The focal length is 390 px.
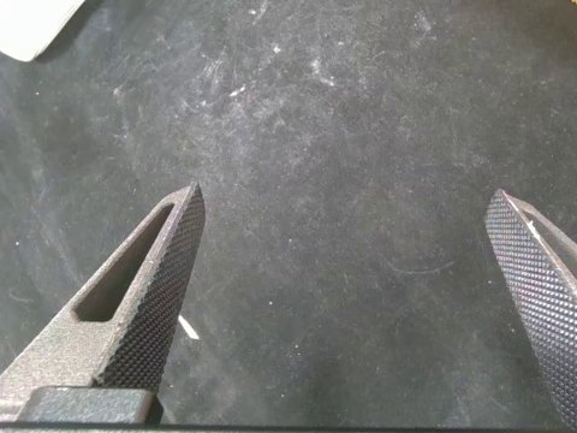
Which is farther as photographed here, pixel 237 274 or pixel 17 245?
pixel 17 245

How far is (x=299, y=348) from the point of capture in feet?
0.68

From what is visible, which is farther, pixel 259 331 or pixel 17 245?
pixel 17 245

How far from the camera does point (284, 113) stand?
231mm

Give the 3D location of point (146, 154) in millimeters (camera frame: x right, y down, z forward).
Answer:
(-96, -42, 272)

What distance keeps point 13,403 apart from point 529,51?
0.23 meters

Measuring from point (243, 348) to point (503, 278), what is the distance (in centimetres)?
14.1

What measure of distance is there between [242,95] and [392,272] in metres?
0.14

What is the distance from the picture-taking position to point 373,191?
20.2cm

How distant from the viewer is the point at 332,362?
0.20 m

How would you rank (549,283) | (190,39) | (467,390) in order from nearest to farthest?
(549,283) < (467,390) < (190,39)

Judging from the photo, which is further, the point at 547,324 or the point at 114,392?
the point at 547,324

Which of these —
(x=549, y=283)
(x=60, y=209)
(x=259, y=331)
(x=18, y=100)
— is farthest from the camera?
(x=18, y=100)

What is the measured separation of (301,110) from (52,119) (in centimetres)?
21.3

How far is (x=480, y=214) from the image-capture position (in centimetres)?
17.9

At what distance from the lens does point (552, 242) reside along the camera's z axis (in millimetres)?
101

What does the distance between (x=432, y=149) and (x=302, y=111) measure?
0.254 feet

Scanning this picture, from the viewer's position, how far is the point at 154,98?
277 millimetres

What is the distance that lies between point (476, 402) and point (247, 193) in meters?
0.16

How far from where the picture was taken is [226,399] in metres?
0.22

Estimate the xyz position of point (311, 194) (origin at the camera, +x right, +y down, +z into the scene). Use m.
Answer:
(0.013, -0.012, 0.216)

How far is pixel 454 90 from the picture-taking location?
0.19 meters

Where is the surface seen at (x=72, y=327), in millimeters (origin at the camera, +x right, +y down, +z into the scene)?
(-45, 23, 85)
